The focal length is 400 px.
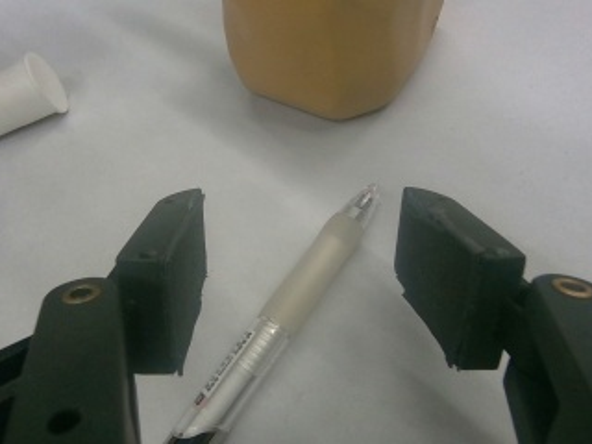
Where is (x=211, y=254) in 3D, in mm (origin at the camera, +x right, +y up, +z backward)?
(-28, -11, -132)

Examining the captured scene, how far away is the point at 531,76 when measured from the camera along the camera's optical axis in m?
0.15

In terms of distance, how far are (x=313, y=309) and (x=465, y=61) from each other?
11.5 cm

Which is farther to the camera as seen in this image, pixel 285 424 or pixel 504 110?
pixel 504 110

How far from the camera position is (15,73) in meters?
0.16

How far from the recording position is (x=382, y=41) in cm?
12.3

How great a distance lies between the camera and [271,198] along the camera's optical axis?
14.1 cm

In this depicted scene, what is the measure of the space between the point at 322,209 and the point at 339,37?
0.174ft

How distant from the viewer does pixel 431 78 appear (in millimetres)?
158

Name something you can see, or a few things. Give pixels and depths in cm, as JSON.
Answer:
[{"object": "pen", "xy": [289, 306], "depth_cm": 11.3}]

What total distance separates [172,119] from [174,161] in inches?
0.92

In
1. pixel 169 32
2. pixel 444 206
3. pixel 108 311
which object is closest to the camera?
pixel 108 311

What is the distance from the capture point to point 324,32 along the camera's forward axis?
0.12 m

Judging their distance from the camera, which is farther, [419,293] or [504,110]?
[504,110]

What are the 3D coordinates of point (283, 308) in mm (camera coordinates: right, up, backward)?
(-4, -24, -113)

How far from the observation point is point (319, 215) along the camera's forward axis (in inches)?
5.31

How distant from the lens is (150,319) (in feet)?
0.23
